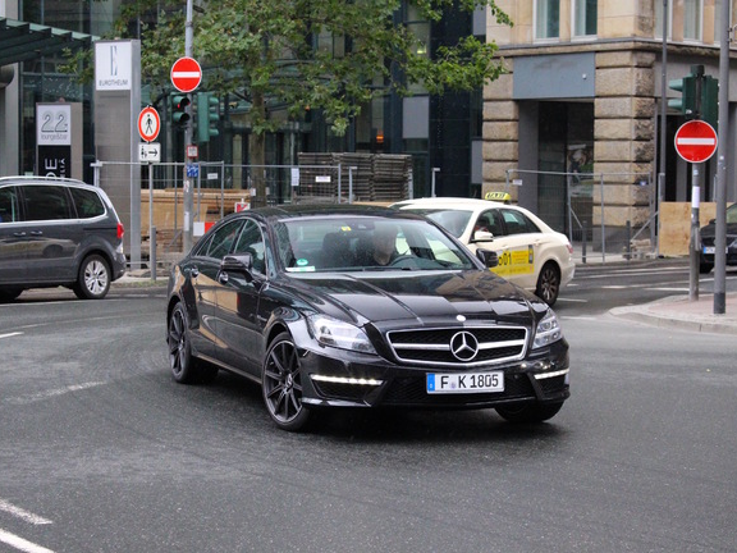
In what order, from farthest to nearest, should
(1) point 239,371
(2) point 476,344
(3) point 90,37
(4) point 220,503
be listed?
(3) point 90,37
(1) point 239,371
(2) point 476,344
(4) point 220,503

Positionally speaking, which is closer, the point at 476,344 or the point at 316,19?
the point at 476,344

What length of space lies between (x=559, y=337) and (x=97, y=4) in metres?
35.4

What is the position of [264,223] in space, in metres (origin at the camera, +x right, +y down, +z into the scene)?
(-0.77, -0.39, 11.10)

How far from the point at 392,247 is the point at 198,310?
1.91 metres

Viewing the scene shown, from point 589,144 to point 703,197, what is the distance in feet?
14.7

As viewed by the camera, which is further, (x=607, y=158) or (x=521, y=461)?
(x=607, y=158)

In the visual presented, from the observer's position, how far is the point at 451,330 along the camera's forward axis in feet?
30.3

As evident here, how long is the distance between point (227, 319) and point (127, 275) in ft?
59.0

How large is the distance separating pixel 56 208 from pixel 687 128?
29.6 feet

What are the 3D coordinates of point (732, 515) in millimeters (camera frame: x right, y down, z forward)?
(1790, 1173, 7369)

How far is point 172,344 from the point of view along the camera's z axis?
12.6 metres

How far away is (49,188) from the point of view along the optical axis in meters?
21.5

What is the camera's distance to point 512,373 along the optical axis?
938 cm

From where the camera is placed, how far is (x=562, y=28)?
39.8 m

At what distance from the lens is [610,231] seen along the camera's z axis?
1519 inches

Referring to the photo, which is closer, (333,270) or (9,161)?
(333,270)

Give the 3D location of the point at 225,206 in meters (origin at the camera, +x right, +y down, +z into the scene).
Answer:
(-3.02, -1.48, 31.78)

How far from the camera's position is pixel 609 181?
3854 centimetres

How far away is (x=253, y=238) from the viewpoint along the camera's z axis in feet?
36.8

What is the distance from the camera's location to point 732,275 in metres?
30.9

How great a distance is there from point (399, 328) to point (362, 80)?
30.3 metres

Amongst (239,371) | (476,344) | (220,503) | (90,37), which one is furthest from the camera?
(90,37)
